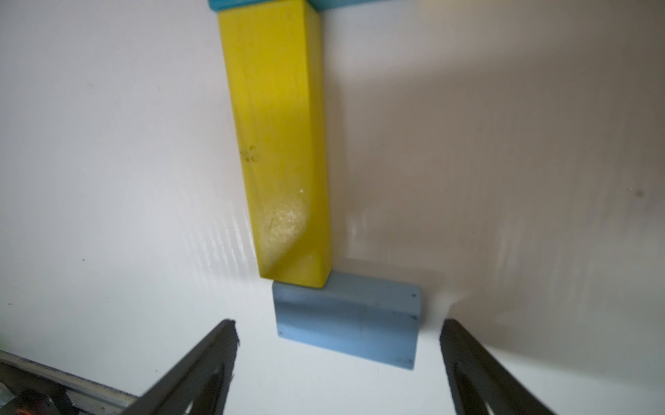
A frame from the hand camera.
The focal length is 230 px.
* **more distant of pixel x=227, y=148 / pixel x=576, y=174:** pixel x=227, y=148
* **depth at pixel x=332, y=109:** 8.5 cm
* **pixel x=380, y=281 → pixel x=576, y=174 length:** 7.2 cm
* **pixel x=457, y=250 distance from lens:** 8.8 cm
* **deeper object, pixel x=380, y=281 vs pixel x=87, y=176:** pixel x=87, y=176
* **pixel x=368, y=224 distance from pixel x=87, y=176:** 14.5 cm
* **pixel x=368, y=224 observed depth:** 9.4 cm
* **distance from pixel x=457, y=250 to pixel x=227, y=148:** 9.9 cm
